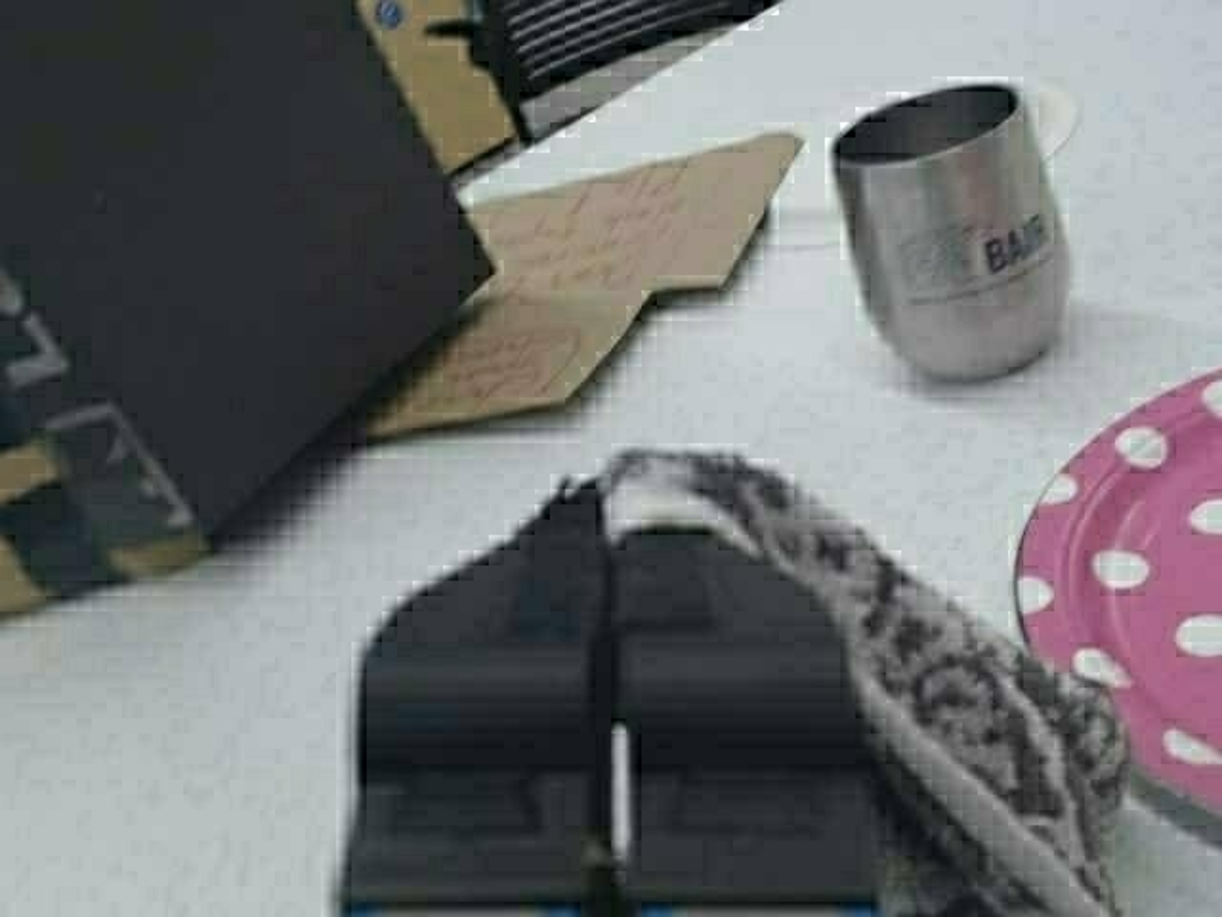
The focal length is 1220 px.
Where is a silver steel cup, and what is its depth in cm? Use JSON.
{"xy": [957, 239], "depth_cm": 44.7}
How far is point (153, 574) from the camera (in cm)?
57.9
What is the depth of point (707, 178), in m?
0.75
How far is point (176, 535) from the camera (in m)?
0.54
